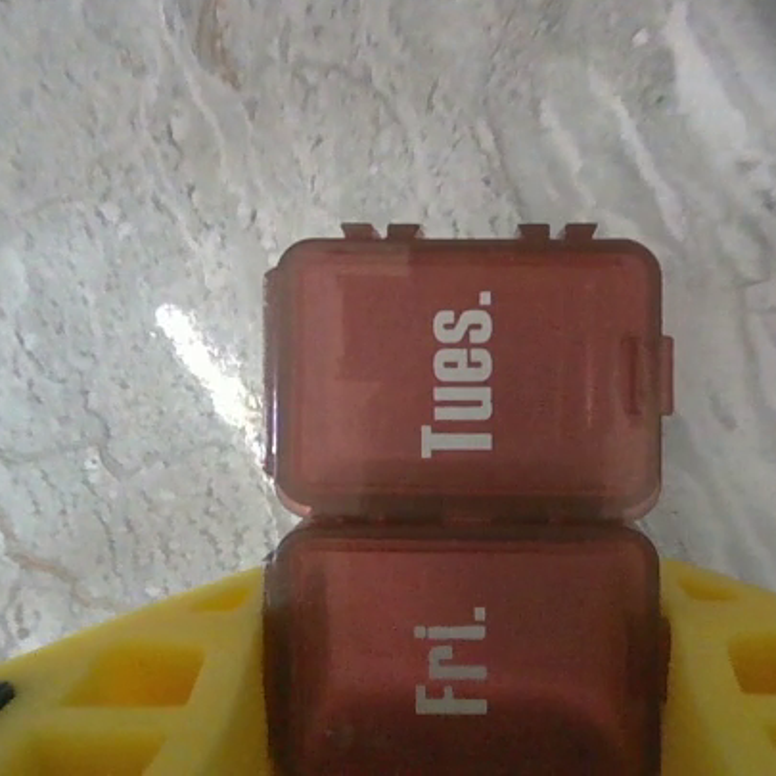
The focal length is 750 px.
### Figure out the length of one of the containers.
4.0 centimeters.

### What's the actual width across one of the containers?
2.7 centimeters.

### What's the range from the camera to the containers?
7.3 centimeters.

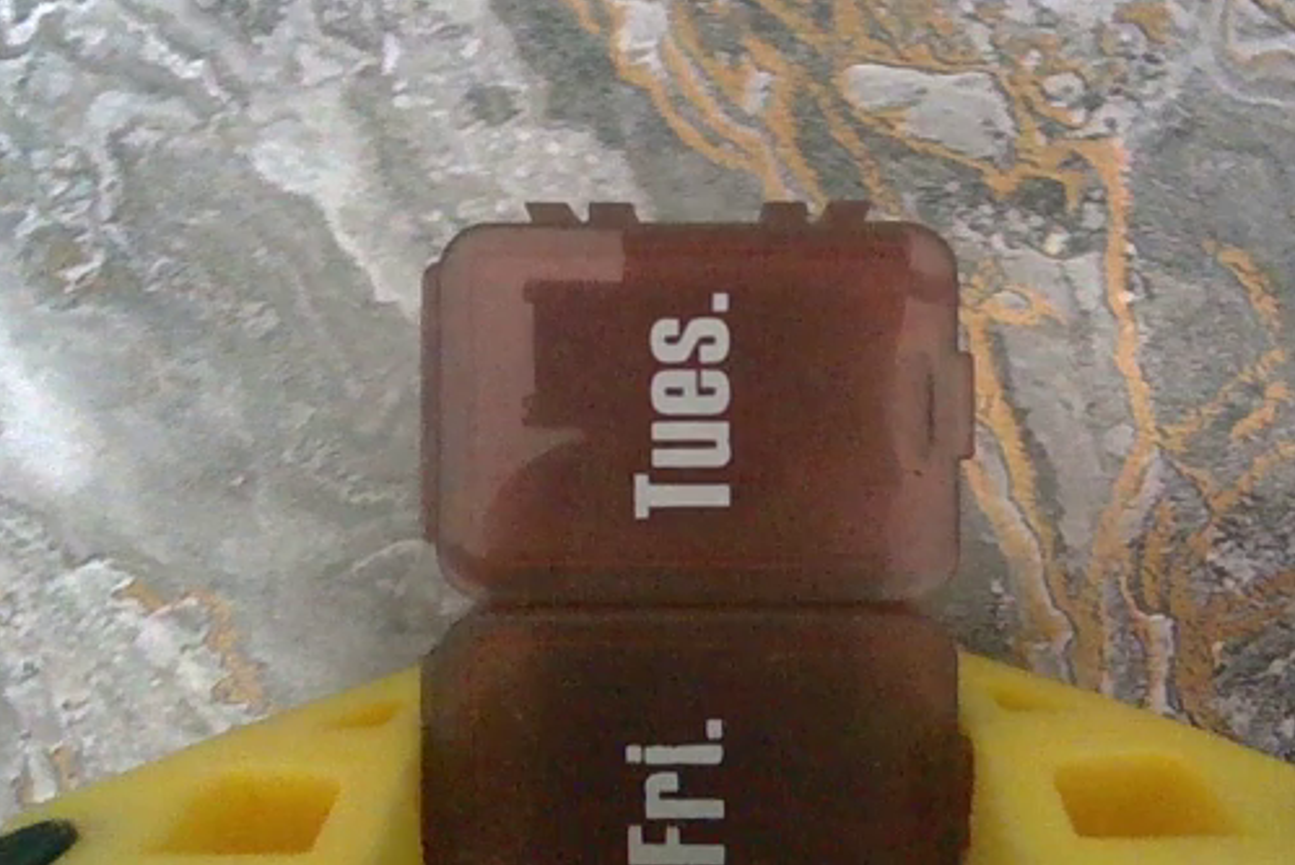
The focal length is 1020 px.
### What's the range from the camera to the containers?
7.4 centimeters.

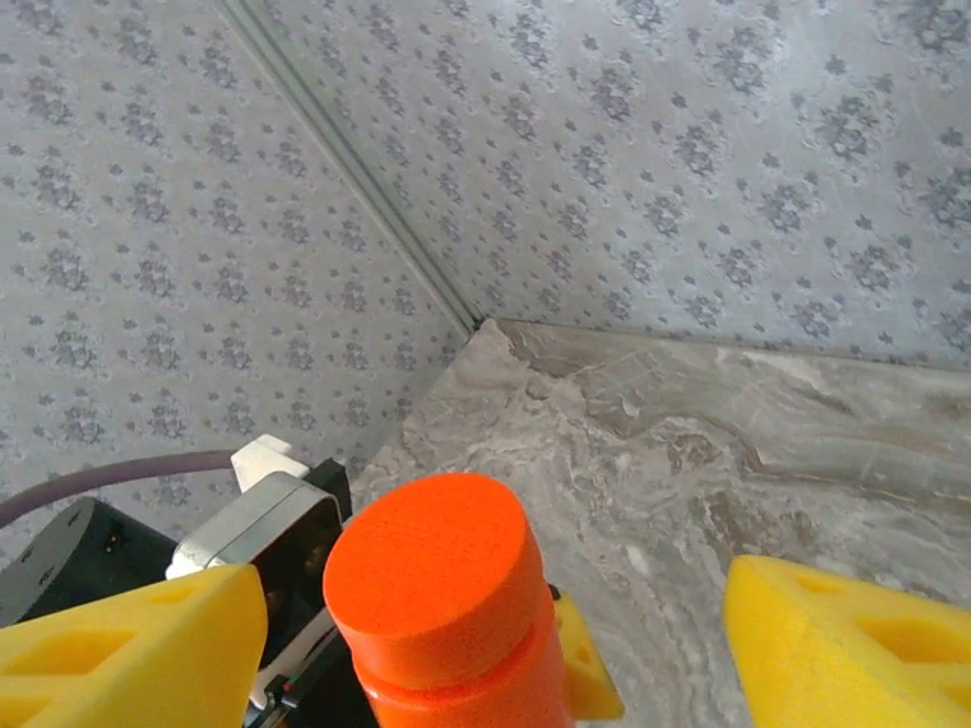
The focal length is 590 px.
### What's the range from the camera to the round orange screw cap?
13.1 centimeters.

